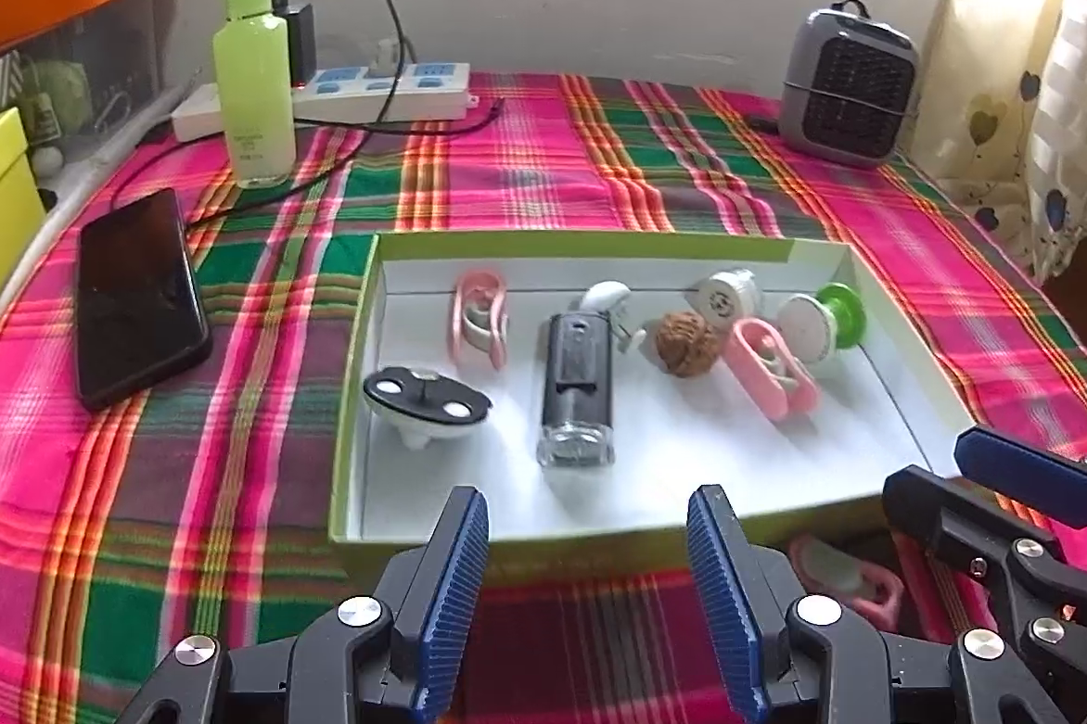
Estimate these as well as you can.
Operator: If a finger tracing straight across the picture must touch the green bottle located at x=253, y=82 before the grey heater, does it start from the left or right?
Robot: left
Operator: Relative to the green bottle located at x=253, y=82, is the camera's pointing error a rightward one?
Robot: yes
Operator: Would a positive result for the width of the pink clip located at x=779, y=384 minus the width of the grey heater indicate a calculation mistake?
Robot: yes
Operator: If you rotated this photo by 180 degrees, would the green bottle located at x=253, y=82 be the lower of the two, compared with the pink clip?
Robot: yes
Operator: Would the grey heater slide through a gap that the pink clip only barely fits through?
Robot: no
Operator: Taking image rows numbered from the bottom, is the row of the grey heater minus the row of the pink clip positive or negative?
Robot: positive
